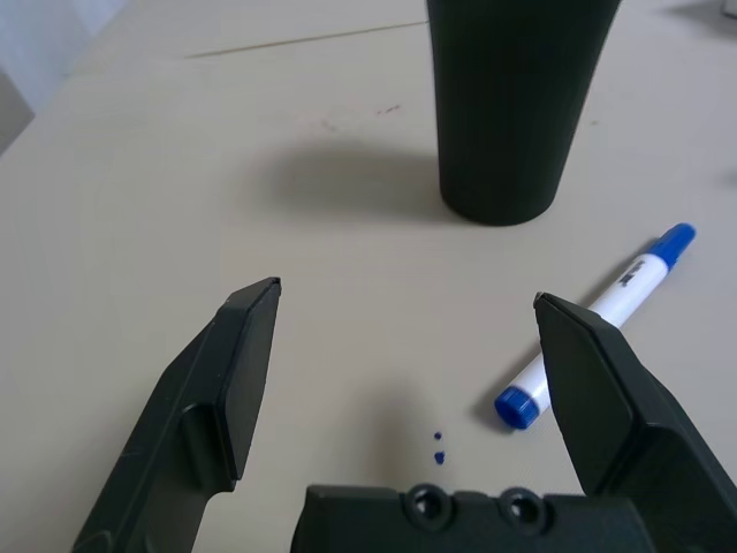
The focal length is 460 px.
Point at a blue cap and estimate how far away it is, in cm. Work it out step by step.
Position in the image: (518, 409)
Opposite edges: (502, 394), (531, 423)
Size in pixels = sqrt((531 - 502)^2 + (423 - 394)^2) = 41 px
True size ≈ 1.3 cm
Depth = focal length * true size / size in pixels = 460 * 1.3 / 41 = 14.6 cm
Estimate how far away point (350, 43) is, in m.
0.389
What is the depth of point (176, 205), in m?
0.281
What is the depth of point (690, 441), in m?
0.073
